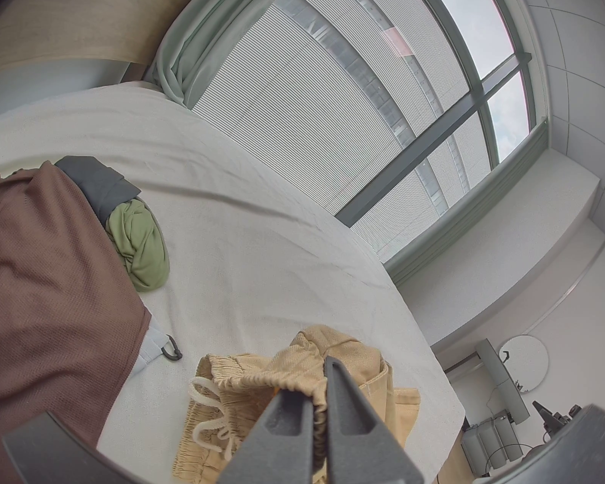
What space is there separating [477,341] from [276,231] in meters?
2.63

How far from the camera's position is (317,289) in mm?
527

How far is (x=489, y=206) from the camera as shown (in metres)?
1.56

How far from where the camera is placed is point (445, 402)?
1.838 feet

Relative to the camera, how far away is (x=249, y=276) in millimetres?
381

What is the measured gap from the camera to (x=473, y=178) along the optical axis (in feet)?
4.88

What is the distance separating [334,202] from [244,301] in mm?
1313

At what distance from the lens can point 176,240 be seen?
31.0 centimetres

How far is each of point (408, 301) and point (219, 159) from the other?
7.042 feet

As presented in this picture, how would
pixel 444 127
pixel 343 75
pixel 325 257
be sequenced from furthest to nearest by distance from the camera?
pixel 444 127 → pixel 343 75 → pixel 325 257

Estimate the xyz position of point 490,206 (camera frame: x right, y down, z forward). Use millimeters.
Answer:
(1993, -419, 1563)

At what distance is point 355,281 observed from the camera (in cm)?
78.1

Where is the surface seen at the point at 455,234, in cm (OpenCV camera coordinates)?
(158.3, -9.9, 170.9)

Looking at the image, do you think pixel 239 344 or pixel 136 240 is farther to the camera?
pixel 239 344

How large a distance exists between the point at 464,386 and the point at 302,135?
121.46 inches

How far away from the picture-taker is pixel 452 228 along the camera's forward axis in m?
1.65

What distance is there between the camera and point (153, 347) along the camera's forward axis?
0.17 meters

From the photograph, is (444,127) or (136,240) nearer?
(136,240)

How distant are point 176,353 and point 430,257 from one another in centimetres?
222.6

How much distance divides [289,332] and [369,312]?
42.8 centimetres

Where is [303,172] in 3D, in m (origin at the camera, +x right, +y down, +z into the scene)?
(0.005, -0.471, 1.307)

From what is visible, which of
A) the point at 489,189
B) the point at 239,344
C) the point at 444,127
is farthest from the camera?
the point at 489,189

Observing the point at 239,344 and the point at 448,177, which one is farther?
the point at 448,177
